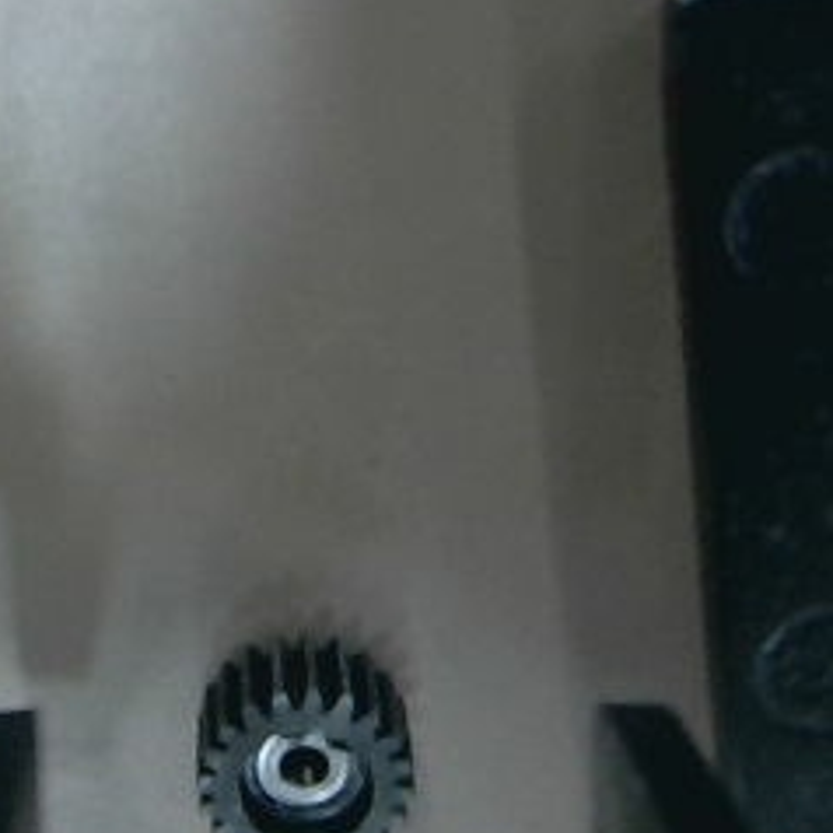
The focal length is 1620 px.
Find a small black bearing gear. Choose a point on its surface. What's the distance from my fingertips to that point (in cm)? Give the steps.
Where the fingertips would meet: pixel (313, 793), depth ≈ 16.0 cm
Small black bearing gear: pixel (306, 747), depth ≈ 16.2 cm
Forward = object depth - fingertip depth = 16.2 - 16.0 = 0.2 cm
Right of the fingertips ≈ -0.1 cm
Down from the fingertips ≈ -0.4 cm
Total distance = sqrt(forward^2 + right^2 + down^2) = sqrt(0.2^2 + (-0.1)^2 + (-0.4)^2) = 0.5 cm
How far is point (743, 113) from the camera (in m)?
0.141
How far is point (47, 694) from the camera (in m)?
0.168
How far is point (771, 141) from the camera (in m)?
0.142
